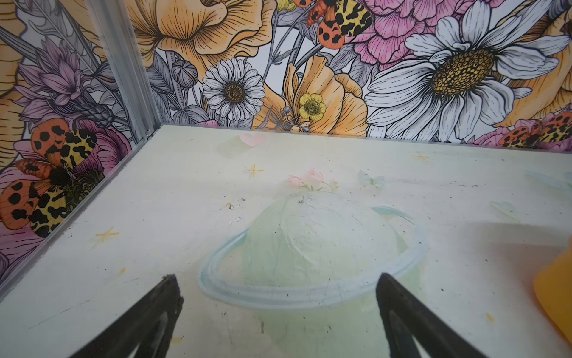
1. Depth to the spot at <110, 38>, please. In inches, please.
13.3 in
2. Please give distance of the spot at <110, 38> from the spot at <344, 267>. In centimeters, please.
48.9 cm
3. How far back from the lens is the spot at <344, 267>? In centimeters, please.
22.5 cm
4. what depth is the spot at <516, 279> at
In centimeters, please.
23.1 cm
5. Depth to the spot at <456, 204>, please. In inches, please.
12.5 in
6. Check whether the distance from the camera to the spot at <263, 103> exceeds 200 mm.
yes
